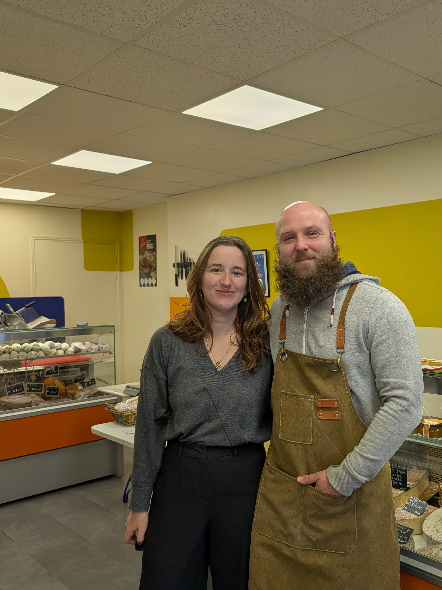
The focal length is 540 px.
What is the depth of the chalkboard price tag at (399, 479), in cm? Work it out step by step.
Endpoints: (399, 467), (399, 489)
Physical size ≈ 7.9 cm
Apparent size = 489 - 467 = 22 px
Distance from the camera = focal length × physical size / apparent size = 540 × 7.9 / 22 = 193.9 cm
